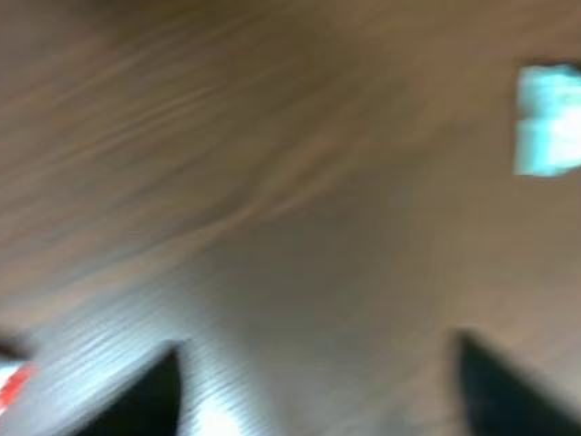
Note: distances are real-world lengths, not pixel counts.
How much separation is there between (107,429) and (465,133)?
351mm

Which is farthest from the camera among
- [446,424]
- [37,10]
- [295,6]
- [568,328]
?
[568,328]

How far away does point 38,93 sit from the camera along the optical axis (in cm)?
24.3

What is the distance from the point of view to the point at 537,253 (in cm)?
40.2

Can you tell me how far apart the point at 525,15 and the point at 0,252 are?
0.43 metres

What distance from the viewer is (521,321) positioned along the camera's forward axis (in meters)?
0.40

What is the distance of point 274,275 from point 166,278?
0.07m

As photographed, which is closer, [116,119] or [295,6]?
[116,119]

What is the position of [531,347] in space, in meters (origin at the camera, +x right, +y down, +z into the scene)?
(0.229, 0.123, 0.410)

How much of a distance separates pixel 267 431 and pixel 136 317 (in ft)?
0.41

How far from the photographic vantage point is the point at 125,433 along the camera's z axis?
0.209 ft

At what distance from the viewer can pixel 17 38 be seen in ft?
0.78

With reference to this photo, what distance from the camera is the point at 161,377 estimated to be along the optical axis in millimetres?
81

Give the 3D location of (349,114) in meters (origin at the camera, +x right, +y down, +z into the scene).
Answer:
(0.042, -0.074, 0.314)

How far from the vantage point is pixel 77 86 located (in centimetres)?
24.9

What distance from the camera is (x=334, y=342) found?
32.8 cm

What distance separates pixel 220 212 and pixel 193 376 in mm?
106

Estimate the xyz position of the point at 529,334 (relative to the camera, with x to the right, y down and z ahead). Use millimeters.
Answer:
(226, 110, 408)

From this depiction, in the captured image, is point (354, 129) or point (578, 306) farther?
point (578, 306)

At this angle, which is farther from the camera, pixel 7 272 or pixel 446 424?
pixel 446 424

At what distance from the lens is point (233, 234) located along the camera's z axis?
11.46 inches

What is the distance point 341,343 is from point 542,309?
217 millimetres

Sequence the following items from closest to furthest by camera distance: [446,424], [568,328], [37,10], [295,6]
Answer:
[37,10] < [295,6] < [446,424] < [568,328]
